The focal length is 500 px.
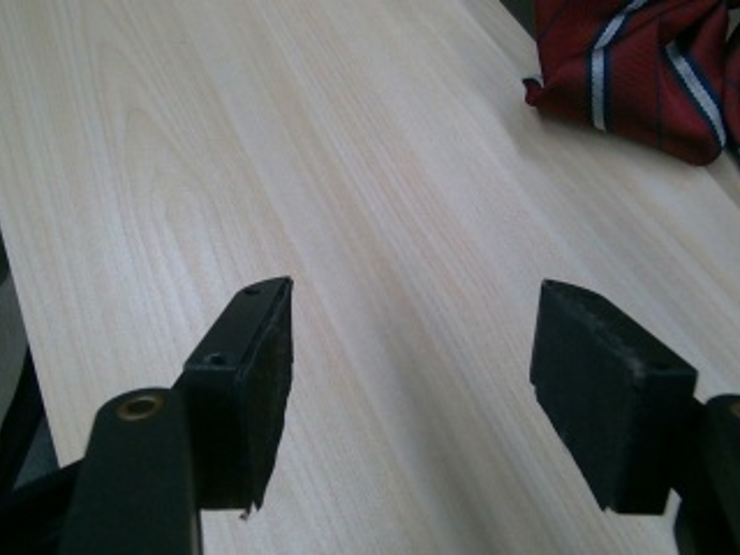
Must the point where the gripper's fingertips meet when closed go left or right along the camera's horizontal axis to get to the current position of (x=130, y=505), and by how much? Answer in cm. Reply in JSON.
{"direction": "left", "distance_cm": 3.3}

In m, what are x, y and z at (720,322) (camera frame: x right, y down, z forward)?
(0.113, 0.015, 0.162)

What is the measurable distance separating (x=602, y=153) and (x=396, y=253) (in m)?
0.084

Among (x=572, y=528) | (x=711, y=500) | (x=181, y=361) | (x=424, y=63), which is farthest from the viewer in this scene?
(x=424, y=63)

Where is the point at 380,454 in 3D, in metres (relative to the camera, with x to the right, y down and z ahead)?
(0.003, 0.057, 0.162)

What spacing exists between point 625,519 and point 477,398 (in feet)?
0.176

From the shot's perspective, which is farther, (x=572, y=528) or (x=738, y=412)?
(x=572, y=528)

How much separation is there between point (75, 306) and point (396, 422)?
13.0cm

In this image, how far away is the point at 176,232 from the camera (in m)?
0.196

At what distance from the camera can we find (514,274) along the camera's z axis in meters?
0.175

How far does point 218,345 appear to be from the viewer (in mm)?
78

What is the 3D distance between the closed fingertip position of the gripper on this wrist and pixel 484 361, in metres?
0.066

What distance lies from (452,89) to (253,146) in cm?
8.3

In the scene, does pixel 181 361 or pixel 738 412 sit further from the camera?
pixel 181 361

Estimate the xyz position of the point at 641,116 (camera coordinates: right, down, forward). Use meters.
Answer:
(0.091, -0.054, 0.168)

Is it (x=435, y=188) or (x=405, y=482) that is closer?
(x=405, y=482)

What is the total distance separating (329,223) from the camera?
189 millimetres

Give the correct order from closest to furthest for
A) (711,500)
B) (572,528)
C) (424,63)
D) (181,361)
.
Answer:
(711,500), (572,528), (181,361), (424,63)

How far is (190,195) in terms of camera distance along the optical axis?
0.657 ft

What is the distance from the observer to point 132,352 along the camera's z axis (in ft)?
0.599

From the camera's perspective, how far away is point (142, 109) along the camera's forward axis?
0.710 feet

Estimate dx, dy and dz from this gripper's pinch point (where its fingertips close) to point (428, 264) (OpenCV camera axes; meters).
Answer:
(0.013, -0.011, 0.067)

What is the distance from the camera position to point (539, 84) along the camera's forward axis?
18.2 centimetres

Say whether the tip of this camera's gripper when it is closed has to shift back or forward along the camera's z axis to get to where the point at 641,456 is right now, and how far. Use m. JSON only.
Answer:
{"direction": "back", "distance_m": 0.041}

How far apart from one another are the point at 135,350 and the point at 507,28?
0.193 metres

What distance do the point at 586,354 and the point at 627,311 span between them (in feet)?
0.324

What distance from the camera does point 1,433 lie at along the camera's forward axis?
242 mm
